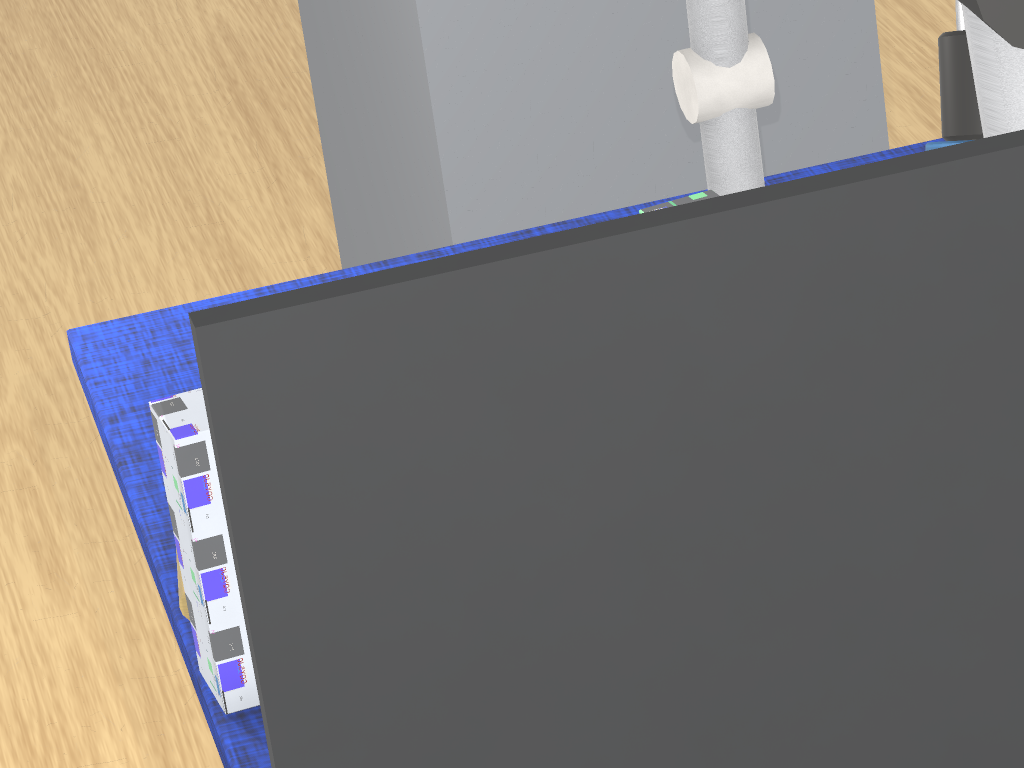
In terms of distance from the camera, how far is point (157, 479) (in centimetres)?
286.5

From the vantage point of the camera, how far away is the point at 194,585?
2.525 m

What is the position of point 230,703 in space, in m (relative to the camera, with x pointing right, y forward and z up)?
(-0.176, 2.536, -0.199)

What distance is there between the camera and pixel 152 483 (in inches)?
112.60

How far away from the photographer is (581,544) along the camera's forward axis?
205.0cm

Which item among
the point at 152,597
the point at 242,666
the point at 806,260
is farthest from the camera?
the point at 152,597

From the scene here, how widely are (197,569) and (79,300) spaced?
3.008m

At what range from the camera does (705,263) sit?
2007mm

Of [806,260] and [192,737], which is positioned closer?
[806,260]

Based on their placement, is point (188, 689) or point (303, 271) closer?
point (188, 689)

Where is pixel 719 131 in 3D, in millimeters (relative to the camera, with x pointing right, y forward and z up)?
(152, 2985, 185)

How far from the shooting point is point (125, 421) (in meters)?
2.962

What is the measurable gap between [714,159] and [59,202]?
292.8 cm

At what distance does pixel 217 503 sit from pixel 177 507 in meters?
0.039

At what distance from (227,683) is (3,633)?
2120 millimetres

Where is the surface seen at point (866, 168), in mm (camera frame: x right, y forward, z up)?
(177, 2024, 107)

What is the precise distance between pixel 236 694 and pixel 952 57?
0.596 m

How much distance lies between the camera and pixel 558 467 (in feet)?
6.661

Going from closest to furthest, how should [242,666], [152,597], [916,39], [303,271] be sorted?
[242,666] → [152,597] → [303,271] → [916,39]

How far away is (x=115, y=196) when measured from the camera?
5.805m

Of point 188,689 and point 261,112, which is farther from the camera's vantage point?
point 261,112

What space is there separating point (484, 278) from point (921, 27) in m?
4.082

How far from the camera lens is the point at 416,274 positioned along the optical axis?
197.8cm
